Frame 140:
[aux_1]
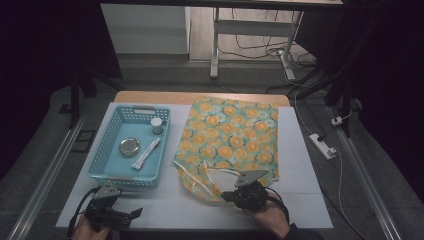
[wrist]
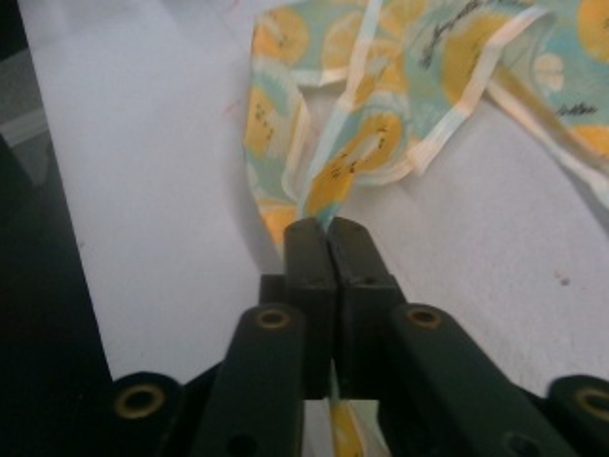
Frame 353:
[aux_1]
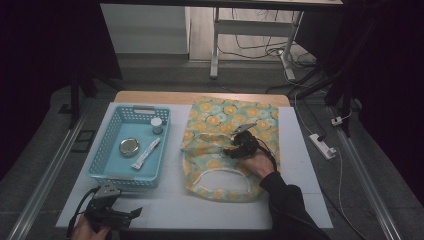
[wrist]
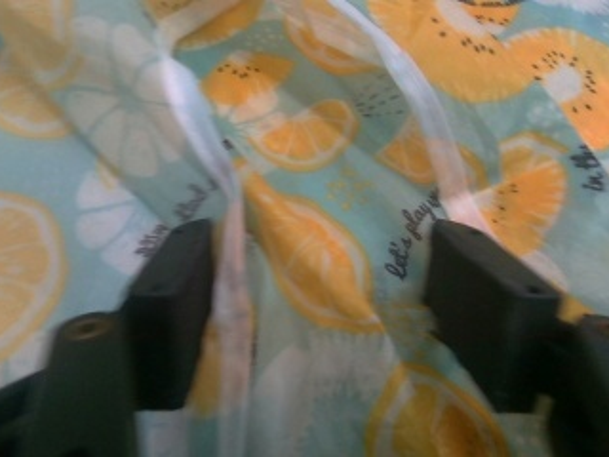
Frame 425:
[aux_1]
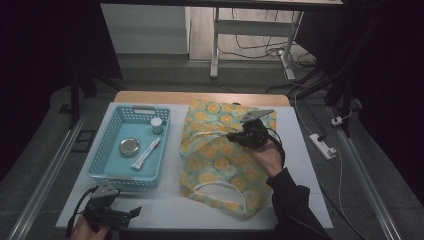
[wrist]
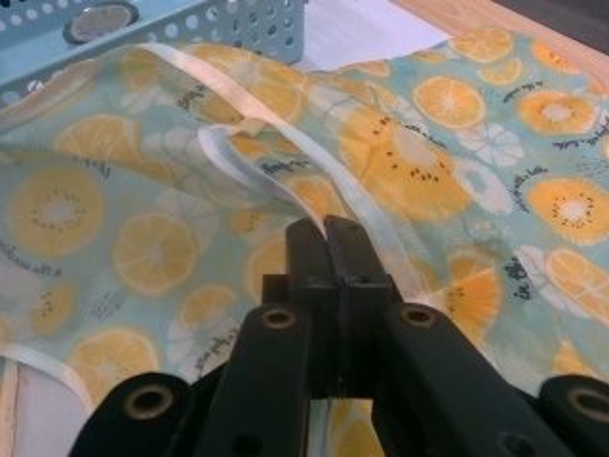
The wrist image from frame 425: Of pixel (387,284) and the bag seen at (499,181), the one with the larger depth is the bag seen at (499,181).
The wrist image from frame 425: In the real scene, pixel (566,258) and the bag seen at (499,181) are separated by 58 millimetres, point to point.
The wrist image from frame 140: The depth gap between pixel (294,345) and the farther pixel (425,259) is 87 millimetres.
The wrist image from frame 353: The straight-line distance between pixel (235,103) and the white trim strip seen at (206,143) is 24 millimetres.
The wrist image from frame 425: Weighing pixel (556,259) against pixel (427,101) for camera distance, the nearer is pixel (556,259).
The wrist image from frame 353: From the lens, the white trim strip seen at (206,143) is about 105 millimetres away.
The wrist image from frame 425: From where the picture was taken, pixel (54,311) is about 214 millimetres away.
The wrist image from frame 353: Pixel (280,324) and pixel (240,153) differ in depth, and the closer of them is pixel (280,324).
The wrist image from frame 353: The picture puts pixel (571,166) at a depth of 101 millimetres.
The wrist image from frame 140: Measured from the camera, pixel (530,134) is 173 millimetres away.
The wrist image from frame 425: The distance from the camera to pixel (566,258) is 232 millimetres.
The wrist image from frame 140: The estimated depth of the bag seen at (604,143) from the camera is 166 millimetres.
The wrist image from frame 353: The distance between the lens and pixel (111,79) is 116 millimetres.
